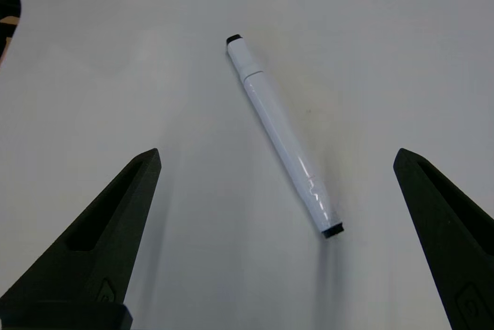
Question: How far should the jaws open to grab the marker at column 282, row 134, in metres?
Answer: about 0.017 metres

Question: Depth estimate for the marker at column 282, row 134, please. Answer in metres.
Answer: about 0.207 metres

